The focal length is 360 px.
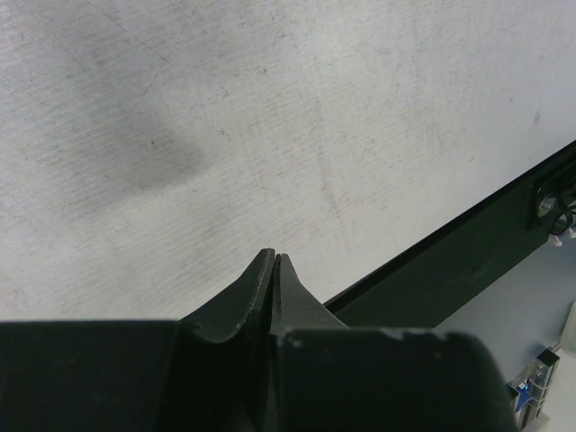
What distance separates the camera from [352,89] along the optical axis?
0.727 feet

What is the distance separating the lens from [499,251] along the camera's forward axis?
418 mm

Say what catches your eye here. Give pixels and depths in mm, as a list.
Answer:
- black rail (450,261): 374 mm

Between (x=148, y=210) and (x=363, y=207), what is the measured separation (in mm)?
157

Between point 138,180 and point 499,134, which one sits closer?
point 138,180

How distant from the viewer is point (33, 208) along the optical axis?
0.167 meters

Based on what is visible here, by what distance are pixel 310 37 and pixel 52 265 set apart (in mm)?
184

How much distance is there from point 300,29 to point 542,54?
23.6 cm

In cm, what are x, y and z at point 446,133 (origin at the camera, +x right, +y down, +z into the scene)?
(12.9, -6.9, 28.2)

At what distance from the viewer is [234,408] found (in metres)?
0.063

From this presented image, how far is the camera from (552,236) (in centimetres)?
47.0

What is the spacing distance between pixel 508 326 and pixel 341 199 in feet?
1.523

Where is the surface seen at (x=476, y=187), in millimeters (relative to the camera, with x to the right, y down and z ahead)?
(182, -31, 336)

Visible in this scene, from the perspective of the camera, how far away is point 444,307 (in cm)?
41.2

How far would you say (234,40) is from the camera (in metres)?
0.176

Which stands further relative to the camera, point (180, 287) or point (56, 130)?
point (180, 287)

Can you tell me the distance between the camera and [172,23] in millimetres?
160

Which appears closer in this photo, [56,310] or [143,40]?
[143,40]
